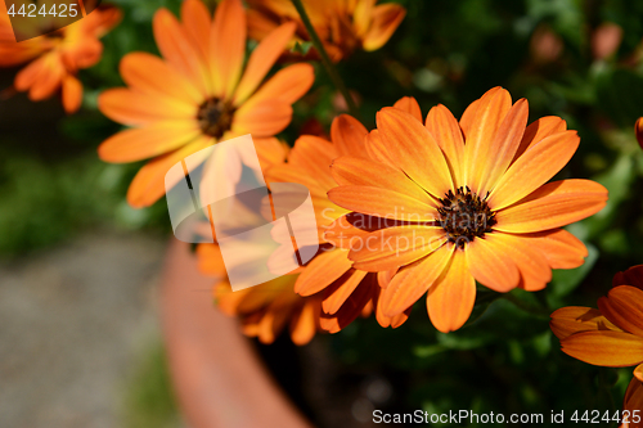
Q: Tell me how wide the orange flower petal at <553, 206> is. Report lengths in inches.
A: I'd say 0.4 inches.
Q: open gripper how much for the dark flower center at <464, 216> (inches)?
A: Approximately 0.5 inches.
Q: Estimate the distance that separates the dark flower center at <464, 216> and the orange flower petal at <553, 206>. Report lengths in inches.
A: Estimated: 1.0 inches.
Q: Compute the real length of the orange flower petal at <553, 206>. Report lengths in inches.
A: I'd put the orange flower petal at <553, 206> at 1.1 inches.
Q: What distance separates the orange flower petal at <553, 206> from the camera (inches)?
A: Its depth is about 7.0 inches.
